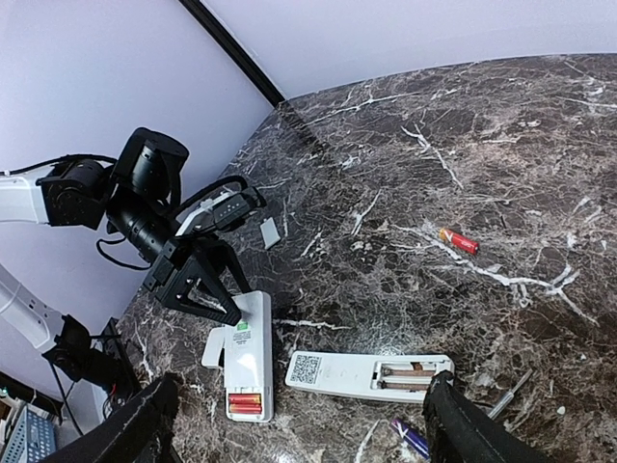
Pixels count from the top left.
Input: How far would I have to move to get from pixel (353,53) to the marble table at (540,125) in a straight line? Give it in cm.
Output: roughly 43 cm
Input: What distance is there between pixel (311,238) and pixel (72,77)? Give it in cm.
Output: roughly 63 cm
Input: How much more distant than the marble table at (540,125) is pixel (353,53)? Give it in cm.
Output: roughly 32 cm
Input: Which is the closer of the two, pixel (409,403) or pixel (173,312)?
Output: pixel (409,403)
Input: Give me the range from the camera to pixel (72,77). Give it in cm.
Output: roughly 55 cm
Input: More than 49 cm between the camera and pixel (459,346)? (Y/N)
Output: N
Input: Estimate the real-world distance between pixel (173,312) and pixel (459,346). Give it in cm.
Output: roughly 45 cm
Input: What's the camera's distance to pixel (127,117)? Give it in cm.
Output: roughly 65 cm
